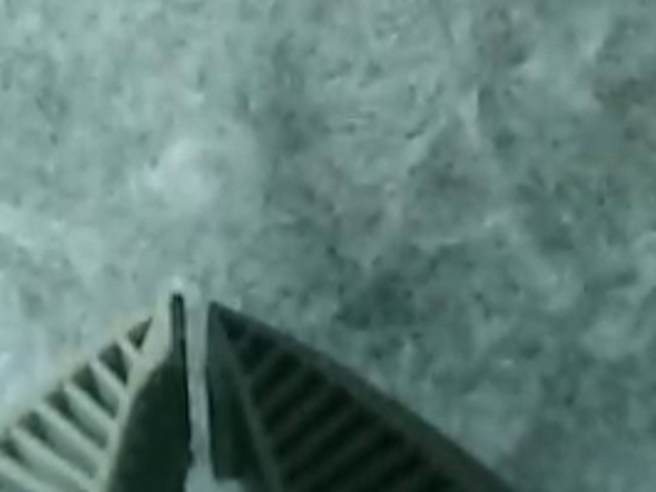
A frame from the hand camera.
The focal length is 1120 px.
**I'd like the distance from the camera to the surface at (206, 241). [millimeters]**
approx. 147 mm

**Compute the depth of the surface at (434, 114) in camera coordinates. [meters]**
approx. 0.14 m

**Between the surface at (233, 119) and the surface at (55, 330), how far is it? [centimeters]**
approx. 4 cm

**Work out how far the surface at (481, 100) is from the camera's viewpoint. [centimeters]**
approx. 14 cm

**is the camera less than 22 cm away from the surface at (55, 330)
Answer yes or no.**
yes

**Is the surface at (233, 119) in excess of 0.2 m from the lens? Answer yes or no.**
no

